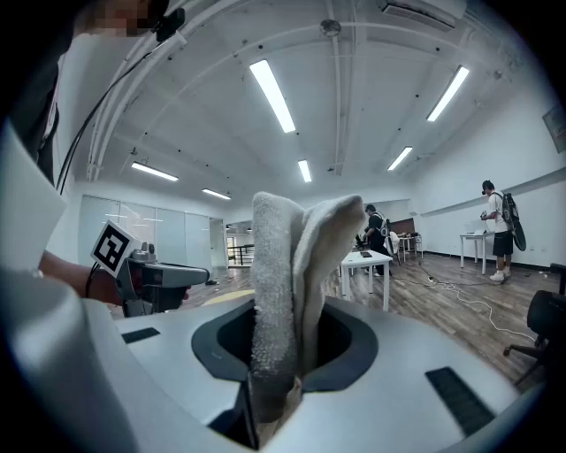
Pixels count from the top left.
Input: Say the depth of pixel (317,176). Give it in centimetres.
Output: 510.3 centimetres
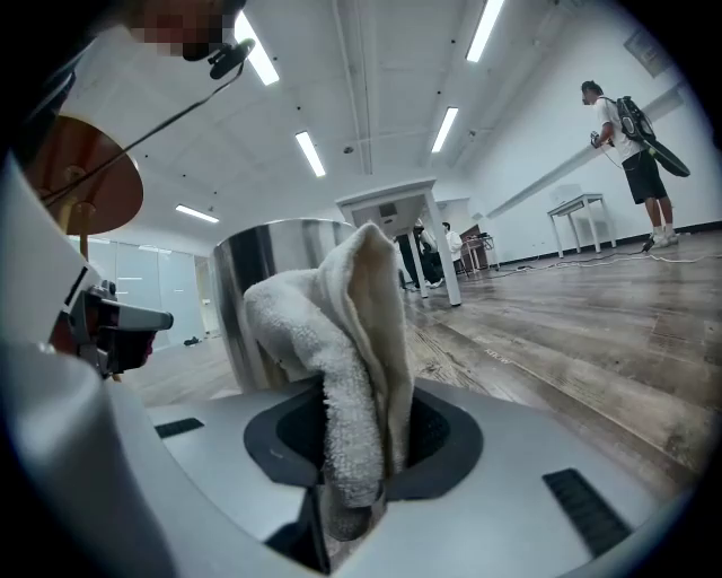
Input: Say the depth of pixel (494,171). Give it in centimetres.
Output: 301.3 centimetres
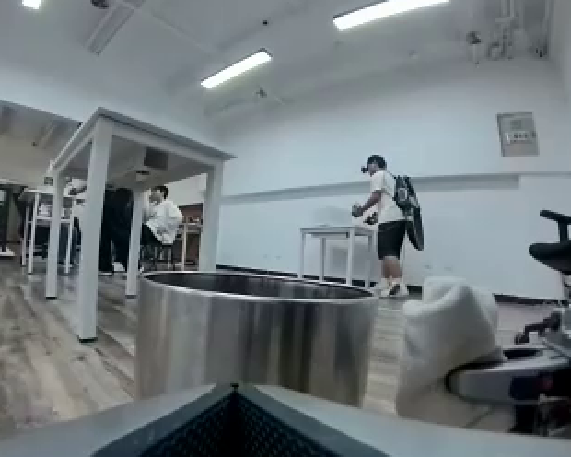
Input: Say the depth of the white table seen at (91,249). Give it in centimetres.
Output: 73.8 centimetres
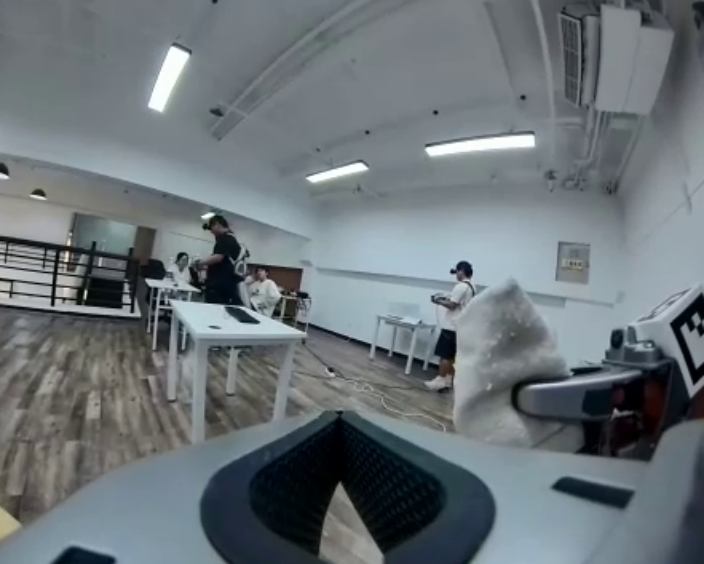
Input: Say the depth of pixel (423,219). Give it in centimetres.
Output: 426.6 centimetres
